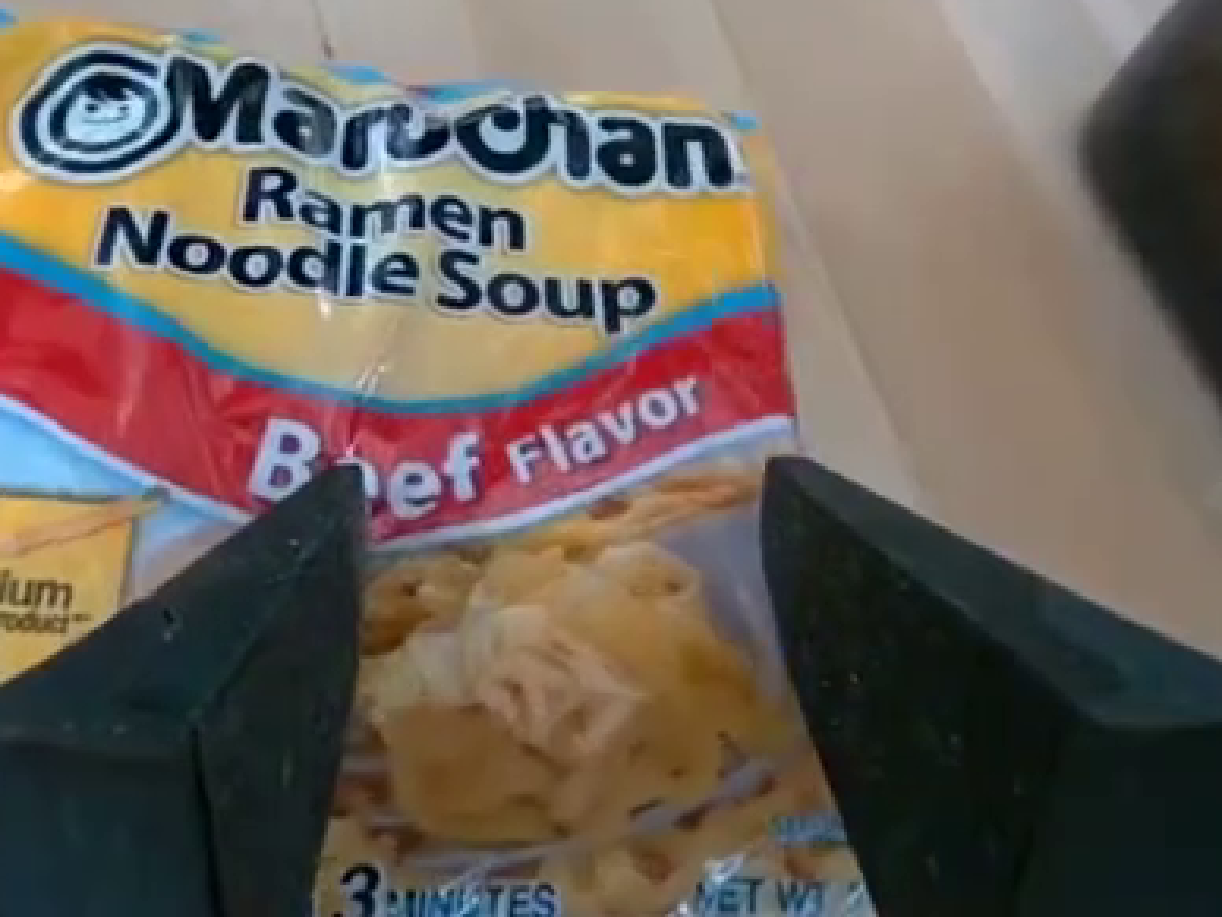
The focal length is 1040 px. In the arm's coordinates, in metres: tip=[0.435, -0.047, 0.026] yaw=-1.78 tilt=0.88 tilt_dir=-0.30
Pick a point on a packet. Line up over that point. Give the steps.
Packet: pixel (338, 423)
Going straight down, the gripper lands at: (560, 529)
Gap right in the picture ~ -0.024 m
Gap up in the picture ~ 0.011 m
Picture right, in the arm's axes = (cos(yaw), sin(yaw)) = (cos(-1.78), sin(-1.78)) = (-0.208, -0.978)
Picture up, in the arm's axes = (-sin(yaw), cos(yaw)) = (0.978, -0.208)
Move = gap right * picture right + gap up * picture up = -0.024 * (-0.208, -0.978) + 0.011 * (0.978, -0.208) = (0.016, 0.021) m
Target = tip + move = (0.435, -0.047) + (0.016, 0.021) = (0.451, -0.026) m
Length of the move = sqrt(0.016**2 + 0.021**2) = 0.026 m
Lined up to begin with (within 0.02 m)? 0.026 >= 0.02, so no
